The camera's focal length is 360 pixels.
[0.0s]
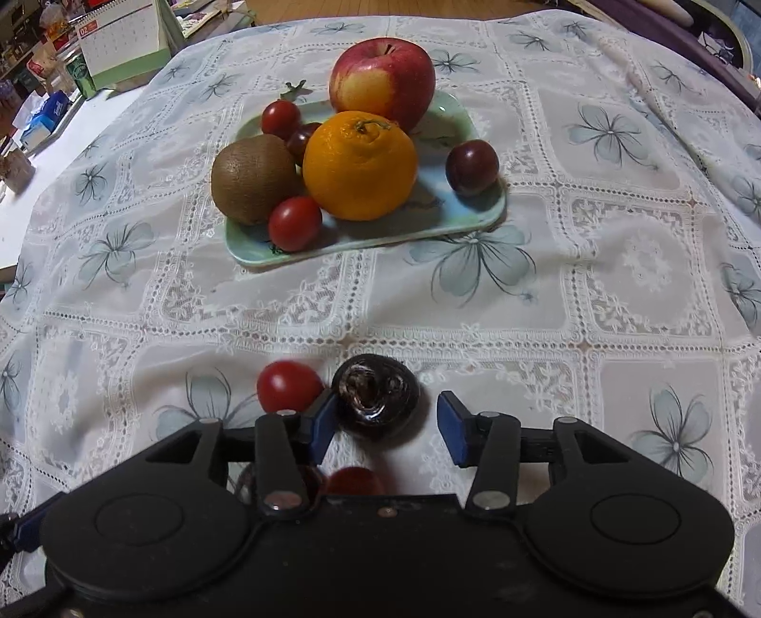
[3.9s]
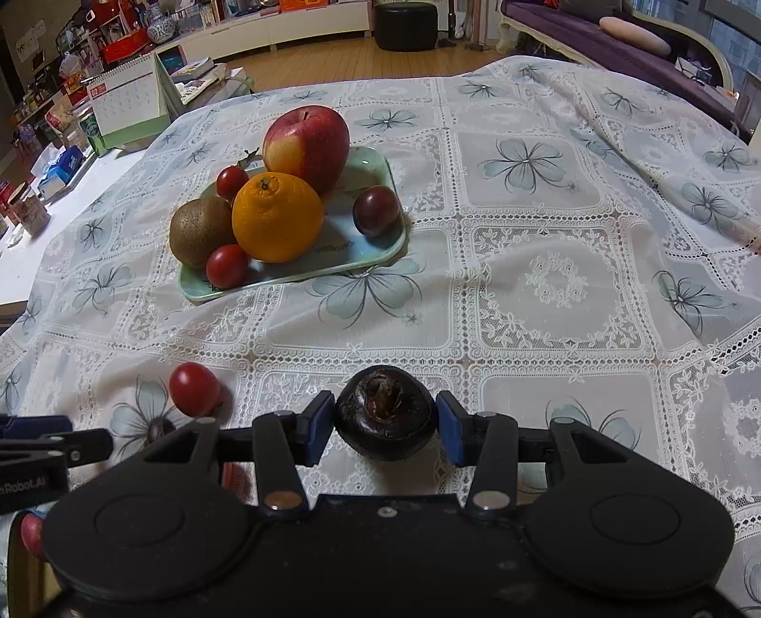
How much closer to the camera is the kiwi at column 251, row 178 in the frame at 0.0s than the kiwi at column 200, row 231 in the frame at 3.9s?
1.9 inches
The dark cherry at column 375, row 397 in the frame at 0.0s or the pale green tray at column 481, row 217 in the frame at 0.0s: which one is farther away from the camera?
the pale green tray
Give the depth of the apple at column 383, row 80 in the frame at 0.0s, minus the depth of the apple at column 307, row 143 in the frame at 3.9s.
-2.3 inches
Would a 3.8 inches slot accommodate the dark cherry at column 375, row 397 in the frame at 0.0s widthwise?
yep
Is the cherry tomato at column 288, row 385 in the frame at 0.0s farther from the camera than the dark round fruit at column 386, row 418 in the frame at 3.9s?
yep
